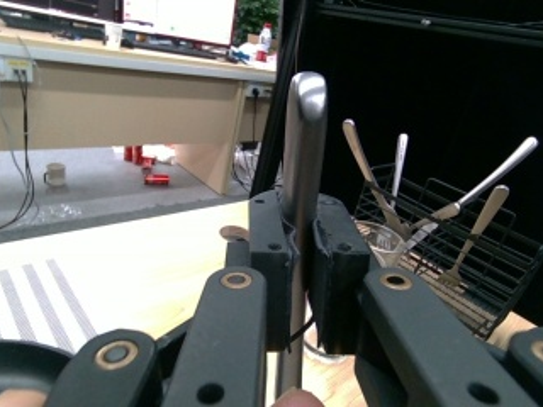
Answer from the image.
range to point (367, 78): 4.6 feet
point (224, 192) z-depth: 7.3 feet
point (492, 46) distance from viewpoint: 3.5 feet
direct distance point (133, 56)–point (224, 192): 3.1 feet
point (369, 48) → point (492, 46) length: 1.4 feet
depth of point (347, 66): 4.7 feet
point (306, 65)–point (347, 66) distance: 0.6 feet
